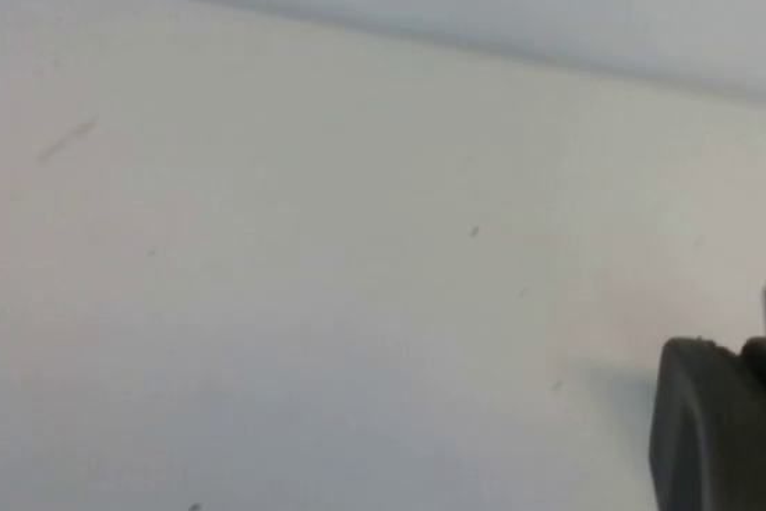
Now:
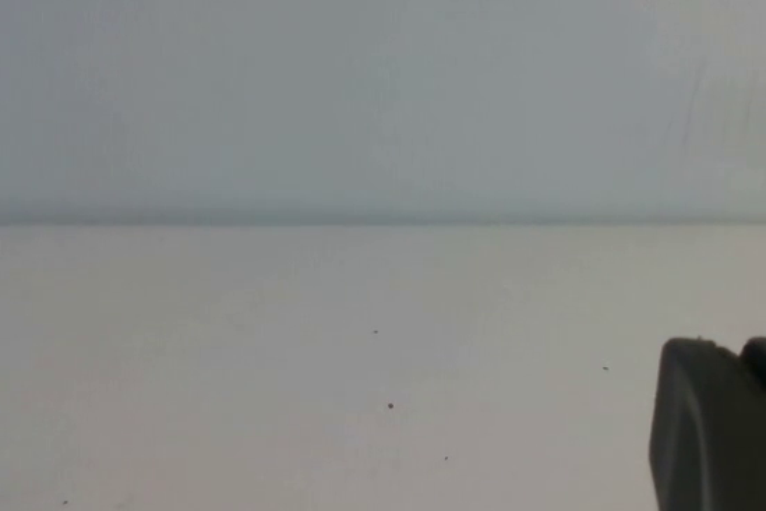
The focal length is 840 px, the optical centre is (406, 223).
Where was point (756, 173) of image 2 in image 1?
out of view
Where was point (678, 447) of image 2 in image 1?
on the gripper
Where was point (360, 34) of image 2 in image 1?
out of view
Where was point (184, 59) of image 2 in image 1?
out of view
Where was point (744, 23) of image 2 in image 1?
out of view
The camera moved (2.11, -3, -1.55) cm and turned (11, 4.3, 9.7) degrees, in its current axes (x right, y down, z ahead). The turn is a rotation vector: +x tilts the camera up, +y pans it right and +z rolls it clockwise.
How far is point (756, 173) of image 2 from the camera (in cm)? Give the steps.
In image 1: out of view, so can't triangulate
Depth ≈ 76.1 cm
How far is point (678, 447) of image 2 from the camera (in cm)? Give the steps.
In image 1: it moves with the camera, so can't triangulate
Depth ≈ 10.3 cm
